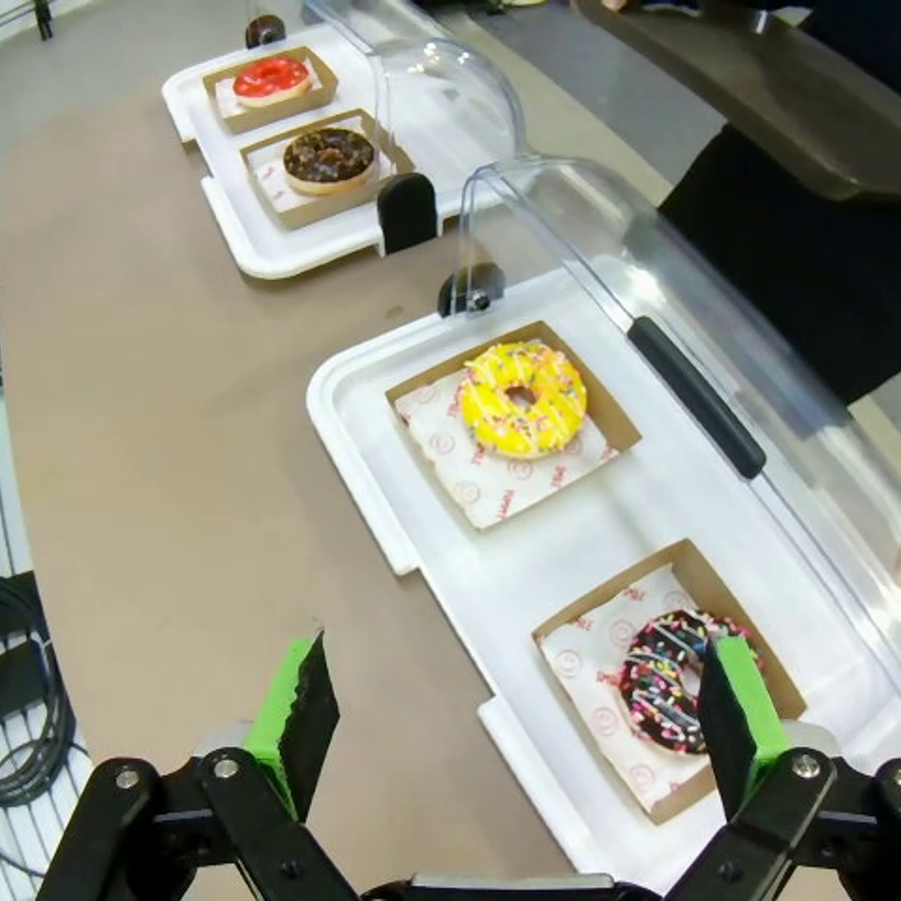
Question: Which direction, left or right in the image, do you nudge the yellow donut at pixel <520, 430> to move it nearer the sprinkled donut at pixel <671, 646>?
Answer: right

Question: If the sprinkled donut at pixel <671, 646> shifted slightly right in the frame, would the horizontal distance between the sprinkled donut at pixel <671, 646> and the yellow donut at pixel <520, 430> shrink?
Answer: no

